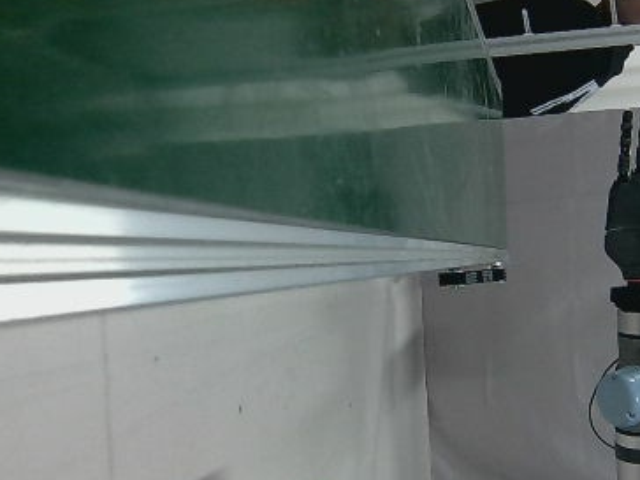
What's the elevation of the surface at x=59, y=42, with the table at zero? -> 0 inches.
